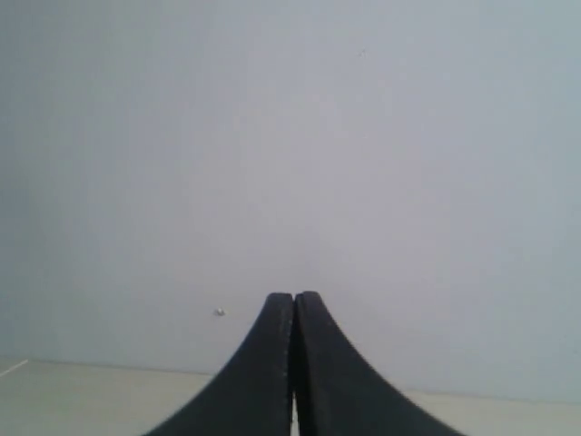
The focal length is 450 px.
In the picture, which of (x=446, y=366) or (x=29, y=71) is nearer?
(x=446, y=366)

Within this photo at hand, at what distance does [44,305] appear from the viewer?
0.956 m

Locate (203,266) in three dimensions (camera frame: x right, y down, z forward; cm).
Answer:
(-15.3, 11.7, 80.2)

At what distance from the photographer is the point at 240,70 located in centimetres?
69.9

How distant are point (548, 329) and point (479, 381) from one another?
0.130 m

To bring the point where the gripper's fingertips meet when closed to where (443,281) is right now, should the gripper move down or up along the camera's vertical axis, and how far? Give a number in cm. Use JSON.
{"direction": "down", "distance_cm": 8.5}

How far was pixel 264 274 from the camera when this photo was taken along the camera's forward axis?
764 mm

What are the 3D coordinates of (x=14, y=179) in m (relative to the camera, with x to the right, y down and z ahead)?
(-0.549, -0.043, 0.905)

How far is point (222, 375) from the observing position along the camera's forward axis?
0.256 feet

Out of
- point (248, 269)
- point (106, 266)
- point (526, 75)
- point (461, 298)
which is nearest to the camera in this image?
point (526, 75)

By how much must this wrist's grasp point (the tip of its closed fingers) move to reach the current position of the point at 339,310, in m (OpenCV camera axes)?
(0.080, 0.144, 0.610)

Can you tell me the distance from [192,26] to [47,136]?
369 mm

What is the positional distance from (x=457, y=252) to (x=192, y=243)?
0.444m

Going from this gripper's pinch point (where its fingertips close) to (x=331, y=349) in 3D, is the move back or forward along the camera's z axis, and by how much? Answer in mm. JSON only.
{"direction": "back", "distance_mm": 34}

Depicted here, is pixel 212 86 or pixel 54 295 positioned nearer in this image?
pixel 212 86

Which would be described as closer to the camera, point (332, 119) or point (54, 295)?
point (332, 119)

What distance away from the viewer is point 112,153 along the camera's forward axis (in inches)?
31.97

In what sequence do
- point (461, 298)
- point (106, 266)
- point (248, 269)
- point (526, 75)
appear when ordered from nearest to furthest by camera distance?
1. point (526, 75)
2. point (461, 298)
3. point (248, 269)
4. point (106, 266)

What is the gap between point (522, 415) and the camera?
0.645 m

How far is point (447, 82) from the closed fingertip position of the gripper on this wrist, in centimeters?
57.0

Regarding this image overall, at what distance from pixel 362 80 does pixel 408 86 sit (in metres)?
0.064

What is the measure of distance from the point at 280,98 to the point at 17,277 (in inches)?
27.57

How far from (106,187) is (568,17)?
29.99 inches

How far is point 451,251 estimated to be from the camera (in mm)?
655

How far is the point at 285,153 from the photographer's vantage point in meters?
0.708

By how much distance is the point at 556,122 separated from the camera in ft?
1.898

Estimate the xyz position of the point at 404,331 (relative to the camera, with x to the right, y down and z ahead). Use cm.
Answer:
(17.9, 20.3, 70.1)
